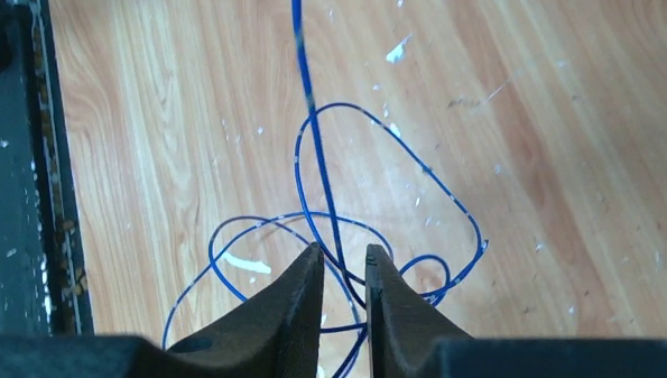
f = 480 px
Out of the spot at [361, 146] and the spot at [190, 134], which is closer in? Reply in plain English. It's the spot at [361, 146].
If you measured straight from the spot at [539, 252] to the spot at [594, 14] with a ruler, what would you get? (Unit: mm) Reply in plain English. Roughly 113 mm.
How far into the scene is the spot at [220, 171], counting from the camera? (Unit: mm) Reply in plain English. Approximately 281 mm.
Estimate depth: the spot at [539, 252]. (Unit: mm) Reply in plain English. 206 mm from the camera.
